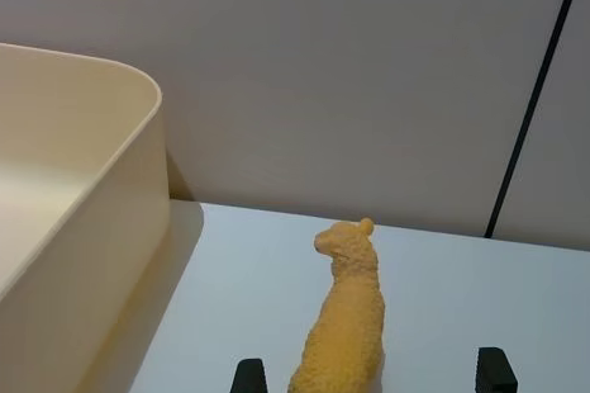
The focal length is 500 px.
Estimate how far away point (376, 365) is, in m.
0.175
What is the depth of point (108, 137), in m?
0.272
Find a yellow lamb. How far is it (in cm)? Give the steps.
Pixel: (343, 340)
Edge pixels: (304, 344), (383, 354)
Apparent size = √((383 − 304)² + (354 − 344)²) = 80 px
True size ≈ 2.8 cm
Depth = focal length × true size / apparent size = 500 × 2.8 / 80 = 17.5 cm
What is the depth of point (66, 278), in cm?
16.8
